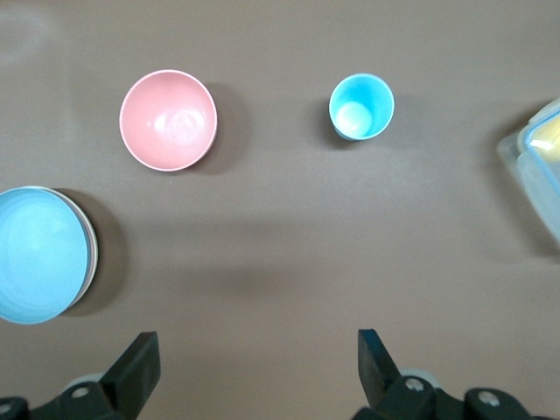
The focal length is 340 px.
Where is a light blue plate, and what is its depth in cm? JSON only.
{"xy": [45, 249], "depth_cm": 51.1}
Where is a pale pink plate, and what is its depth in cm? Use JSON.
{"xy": [168, 122], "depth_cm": 49.3}
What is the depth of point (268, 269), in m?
0.498
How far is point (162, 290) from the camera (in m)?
0.509
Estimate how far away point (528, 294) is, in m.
0.479
